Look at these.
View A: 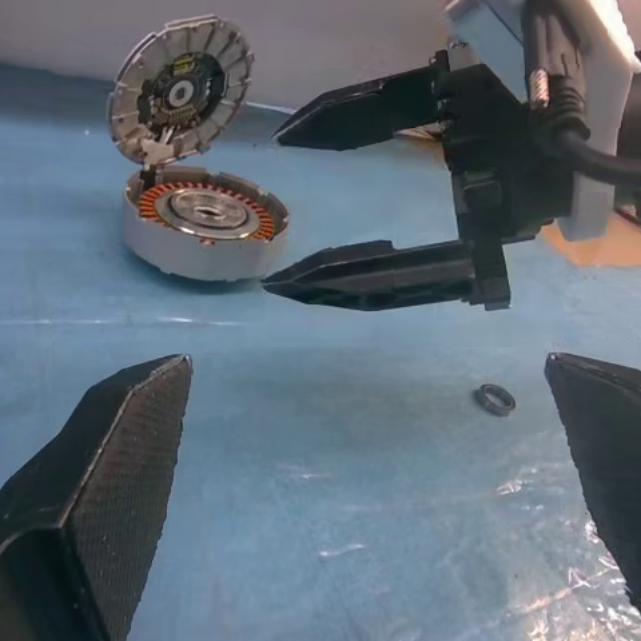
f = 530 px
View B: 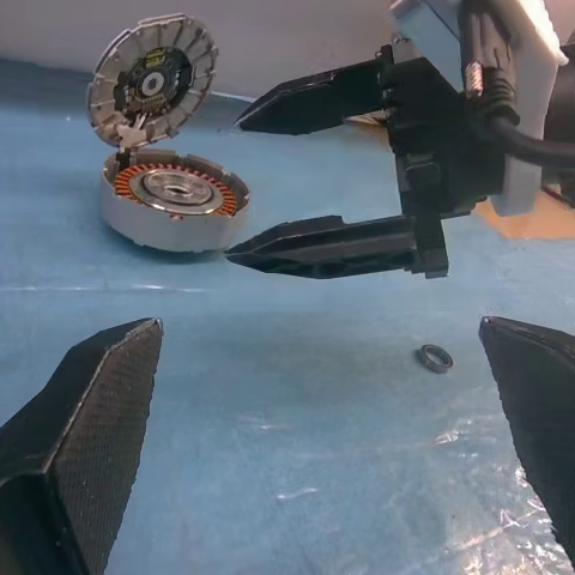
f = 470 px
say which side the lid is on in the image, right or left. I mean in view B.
left
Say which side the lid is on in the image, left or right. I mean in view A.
left
